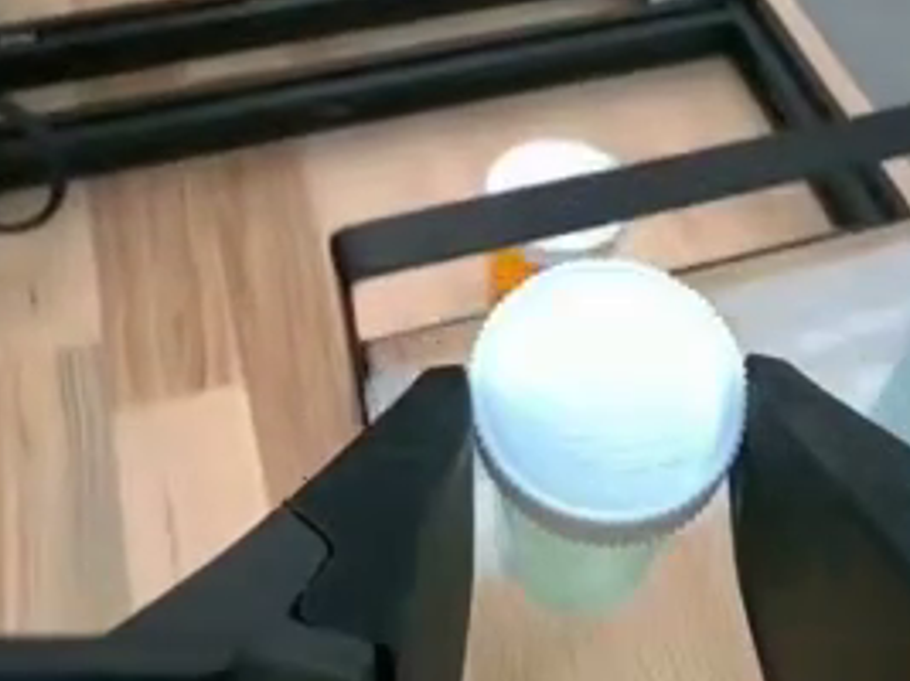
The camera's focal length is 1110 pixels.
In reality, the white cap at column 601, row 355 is 2.4 centimeters wide.
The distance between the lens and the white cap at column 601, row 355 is 9.9 centimeters.
